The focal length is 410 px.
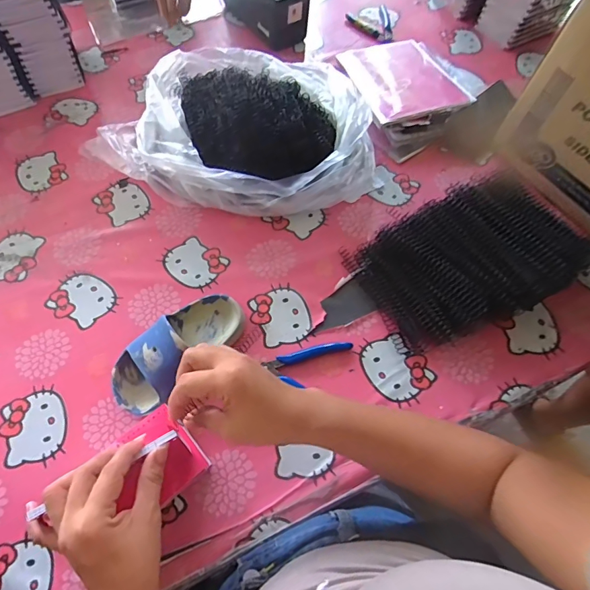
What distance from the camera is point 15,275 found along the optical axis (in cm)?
52.4

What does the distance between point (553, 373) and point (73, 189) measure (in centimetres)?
69.8

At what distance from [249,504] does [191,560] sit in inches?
2.98

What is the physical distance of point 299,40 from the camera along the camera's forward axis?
794 millimetres

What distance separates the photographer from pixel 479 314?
0.512m

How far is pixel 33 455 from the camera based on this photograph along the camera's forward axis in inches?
16.68

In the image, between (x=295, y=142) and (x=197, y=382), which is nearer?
(x=197, y=382)

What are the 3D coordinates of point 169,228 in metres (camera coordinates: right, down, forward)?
(-0.185, -0.097, 0.581)

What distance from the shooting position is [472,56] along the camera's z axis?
2.826 ft

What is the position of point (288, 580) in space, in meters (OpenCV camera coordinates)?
(-0.007, 0.222, 0.320)

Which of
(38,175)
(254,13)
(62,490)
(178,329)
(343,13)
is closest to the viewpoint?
(62,490)

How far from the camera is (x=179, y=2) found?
81.2 centimetres

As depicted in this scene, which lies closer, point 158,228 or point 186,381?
point 186,381

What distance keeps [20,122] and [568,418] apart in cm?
139.5

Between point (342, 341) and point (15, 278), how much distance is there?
447 millimetres

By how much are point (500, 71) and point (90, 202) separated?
76.7 cm

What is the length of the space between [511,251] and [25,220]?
66.2 cm

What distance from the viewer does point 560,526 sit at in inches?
12.40

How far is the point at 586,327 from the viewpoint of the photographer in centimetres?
55.4

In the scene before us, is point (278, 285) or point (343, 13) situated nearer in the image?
point (278, 285)

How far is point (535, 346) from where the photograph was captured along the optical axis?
0.540 meters

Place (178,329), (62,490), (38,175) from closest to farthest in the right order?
(62,490)
(178,329)
(38,175)

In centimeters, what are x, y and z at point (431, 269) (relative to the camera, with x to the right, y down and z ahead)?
(16.6, -3.2, 53.7)
